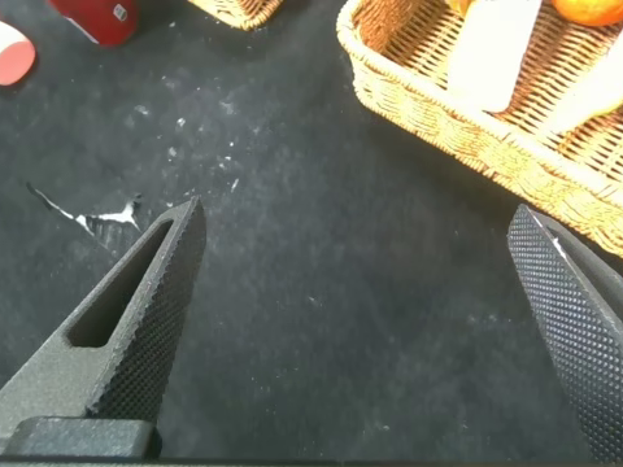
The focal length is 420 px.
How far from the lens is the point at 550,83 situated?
0.932 ft

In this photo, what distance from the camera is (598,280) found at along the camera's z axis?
9.1cm

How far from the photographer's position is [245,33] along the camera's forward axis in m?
0.375

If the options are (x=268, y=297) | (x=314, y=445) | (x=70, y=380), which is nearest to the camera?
(x=70, y=380)

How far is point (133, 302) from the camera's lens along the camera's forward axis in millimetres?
90

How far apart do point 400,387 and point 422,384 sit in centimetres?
1.4

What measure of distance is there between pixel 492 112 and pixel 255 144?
17.9 cm

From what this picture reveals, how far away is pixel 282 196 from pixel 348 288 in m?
0.088

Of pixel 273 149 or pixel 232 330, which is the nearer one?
pixel 232 330

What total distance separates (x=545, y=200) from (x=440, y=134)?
0.079 meters

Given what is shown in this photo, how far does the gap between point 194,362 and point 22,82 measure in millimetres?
345

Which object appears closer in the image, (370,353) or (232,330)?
(370,353)

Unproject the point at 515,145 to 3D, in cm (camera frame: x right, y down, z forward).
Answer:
(11.1, -4.8, 22.5)

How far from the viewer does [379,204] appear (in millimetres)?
301

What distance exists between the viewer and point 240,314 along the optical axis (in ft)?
1.010

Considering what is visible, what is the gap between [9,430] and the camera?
66mm

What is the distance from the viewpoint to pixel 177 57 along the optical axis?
38.8cm

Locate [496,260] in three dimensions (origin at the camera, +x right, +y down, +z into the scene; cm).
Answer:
(12.0, 1.7, 27.0)

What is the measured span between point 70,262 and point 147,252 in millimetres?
305

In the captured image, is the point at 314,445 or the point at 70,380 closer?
the point at 70,380

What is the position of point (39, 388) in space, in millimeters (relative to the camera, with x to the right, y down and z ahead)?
(-46, 26, 72)

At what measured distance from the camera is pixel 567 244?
0.332 feet

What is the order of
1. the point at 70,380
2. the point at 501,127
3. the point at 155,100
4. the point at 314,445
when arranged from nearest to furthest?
the point at 70,380
the point at 501,127
the point at 314,445
the point at 155,100
